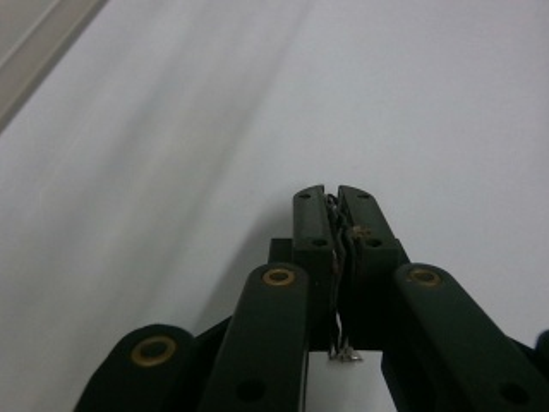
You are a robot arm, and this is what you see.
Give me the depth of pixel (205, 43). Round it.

0.13 metres

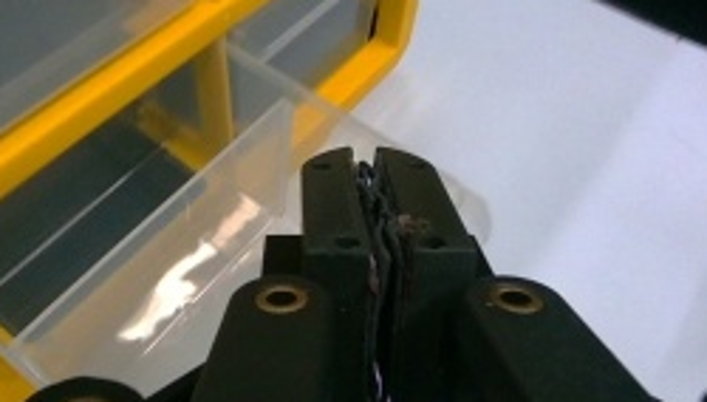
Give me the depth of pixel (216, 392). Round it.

0.06 metres

